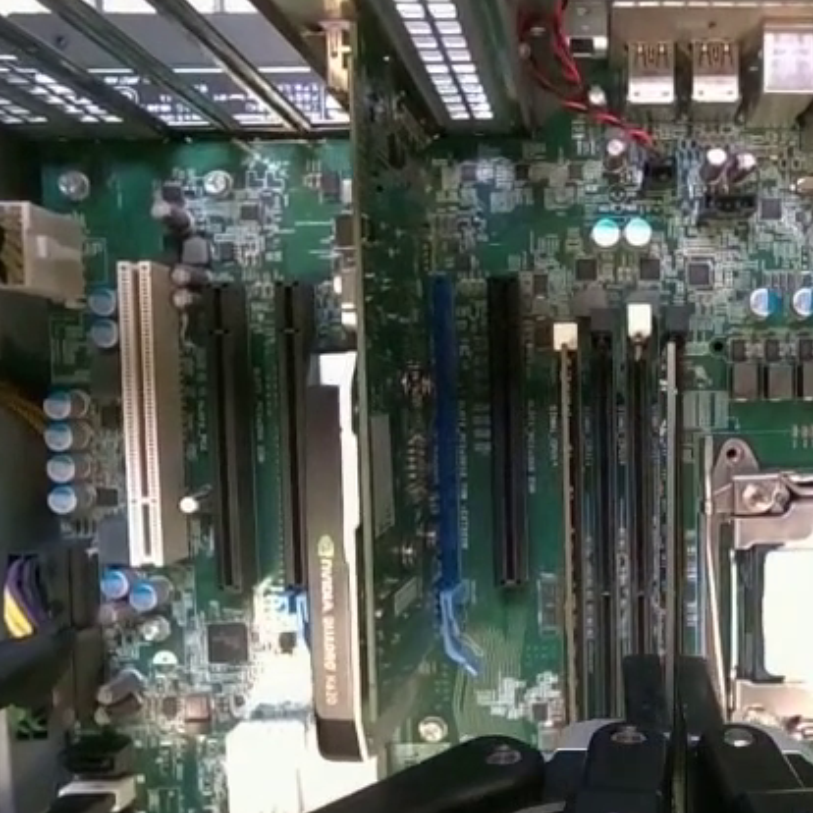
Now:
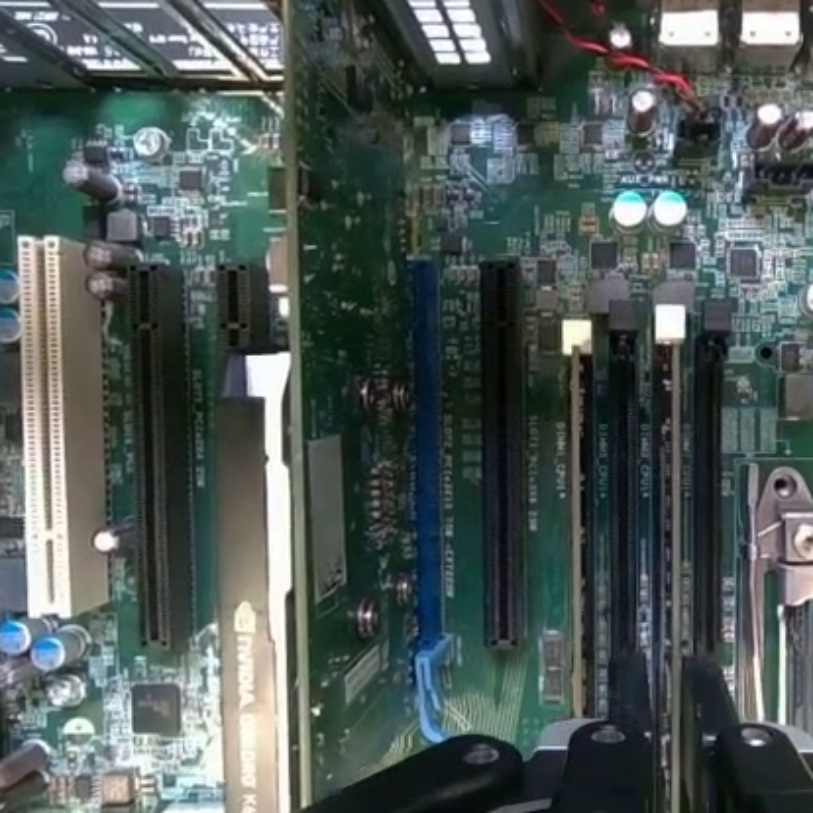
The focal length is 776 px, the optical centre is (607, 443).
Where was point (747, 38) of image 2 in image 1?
[697, 96]
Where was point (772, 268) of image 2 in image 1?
[722, 278]
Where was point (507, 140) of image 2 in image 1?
[507, 177]
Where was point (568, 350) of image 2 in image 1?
[558, 347]
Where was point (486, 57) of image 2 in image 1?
[489, 114]
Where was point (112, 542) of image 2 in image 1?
[194, 506]
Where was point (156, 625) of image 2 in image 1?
[230, 573]
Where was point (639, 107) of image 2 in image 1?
[612, 151]
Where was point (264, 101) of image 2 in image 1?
[308, 147]
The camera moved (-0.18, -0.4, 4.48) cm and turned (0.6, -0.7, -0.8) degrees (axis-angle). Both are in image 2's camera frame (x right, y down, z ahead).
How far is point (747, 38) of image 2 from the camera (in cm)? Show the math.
Match in image 1: (697, 96)
Lens distortion: small
With the camera's turn undone = (697, 96) rotated by (-0.6, 0.7, 0.8) degrees = (711, 107)
Disparity in y = 107 - 38 = 69 px
Pixels from centre = 107 - 443 = -336 px
Depth = (focal length · move down - pixels from centre · move ahead) / disparity = (776 · (-0.4) - (-336) · 4.48) / 69 = (-310.4 - (-1505.28)) / 69 = 1194.88 / 69 = 17.3 cm
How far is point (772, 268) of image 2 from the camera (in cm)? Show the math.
Match in image 1: (722, 278)
Lens distortion: small
With the camera's turn undone = (722, 278) rotated by (-0.6, 0.7, 0.8) degrees = (734, 288)
Disparity in x = 734 - 772 = -38 px
Pixels from centre = 734 - 607 = 127 px
Depth = (focal length · move right - pixels from centre · move ahead) / disparity = (776 · (-0.18) - 127 · 4.48) / (-38) = (-139.68 - 568.96) / (-38) = -708.64 / (-38) = 18.6 cm
